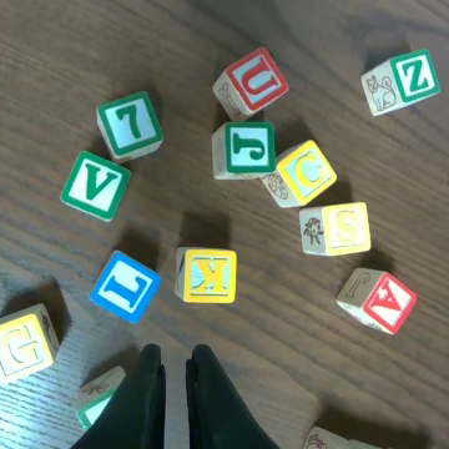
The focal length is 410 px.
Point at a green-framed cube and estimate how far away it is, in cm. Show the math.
Position in the image: (92, 192)
Edges: (70, 175), (121, 197)
Span in pixels = sqrt((121 - 70)^2 + (197 - 175)^2) = 56 px
Physical span: about 2.9 cm
Distance from the camera = focal length * physical span / span in pixels = 410 * 2.9 / 56 = 21.2 cm
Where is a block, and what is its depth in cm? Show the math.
Position in the image: (251, 85)
Edges: (221, 102), (277, 67)
Span in pixels = sqrt((277 - 221)^2 + (102 - 67)^2) = 66 px
Physical span: about 3.9 cm
Distance from the camera = focal length * physical span / span in pixels = 410 * 3.9 / 66 = 24.2 cm
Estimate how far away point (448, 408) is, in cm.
28.9
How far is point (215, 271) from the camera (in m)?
0.231
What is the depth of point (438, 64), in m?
0.291
